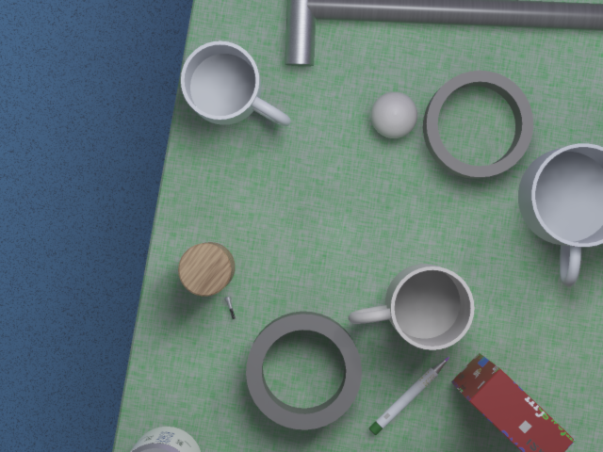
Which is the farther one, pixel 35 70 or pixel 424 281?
pixel 35 70

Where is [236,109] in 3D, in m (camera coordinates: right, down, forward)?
(-0.061, -0.108, 1.528)

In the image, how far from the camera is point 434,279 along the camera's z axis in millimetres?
1528

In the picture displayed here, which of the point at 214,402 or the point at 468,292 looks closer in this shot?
the point at 468,292

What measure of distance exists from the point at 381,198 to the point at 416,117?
84mm

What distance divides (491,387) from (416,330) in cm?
17.4

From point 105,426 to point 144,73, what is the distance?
1.588 ft

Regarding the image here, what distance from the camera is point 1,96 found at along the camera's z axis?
225.3cm

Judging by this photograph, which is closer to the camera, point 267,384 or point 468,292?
point 468,292

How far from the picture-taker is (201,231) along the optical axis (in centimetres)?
153.3

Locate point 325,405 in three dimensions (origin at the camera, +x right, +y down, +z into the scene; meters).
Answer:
(0.022, 0.164, 1.506)

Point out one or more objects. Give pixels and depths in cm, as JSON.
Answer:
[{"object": "box", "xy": [510, 408], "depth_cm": 136.6}, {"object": "pen", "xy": [407, 397], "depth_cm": 152.3}]

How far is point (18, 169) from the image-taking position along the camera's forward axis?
7.393 ft

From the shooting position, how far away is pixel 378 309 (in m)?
1.505

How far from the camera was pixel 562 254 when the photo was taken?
150.7 centimetres

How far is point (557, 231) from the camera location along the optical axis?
1.528 metres

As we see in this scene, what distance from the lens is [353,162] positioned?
153.2 cm

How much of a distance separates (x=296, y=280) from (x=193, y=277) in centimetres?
12.6
